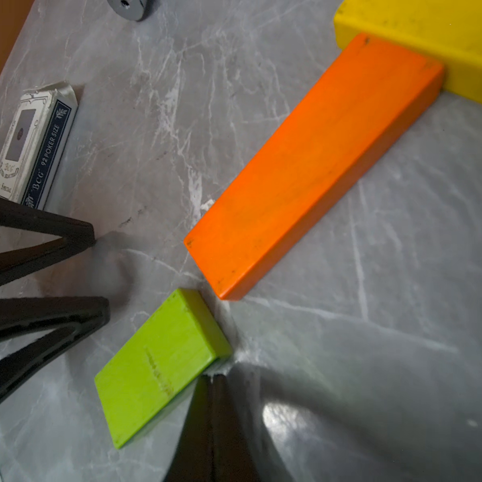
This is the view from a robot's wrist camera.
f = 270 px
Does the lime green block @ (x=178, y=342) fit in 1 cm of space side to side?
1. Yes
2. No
2

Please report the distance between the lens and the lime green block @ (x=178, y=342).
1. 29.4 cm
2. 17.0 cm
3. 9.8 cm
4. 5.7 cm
3

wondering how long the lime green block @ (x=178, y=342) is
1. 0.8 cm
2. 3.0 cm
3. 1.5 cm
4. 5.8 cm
4

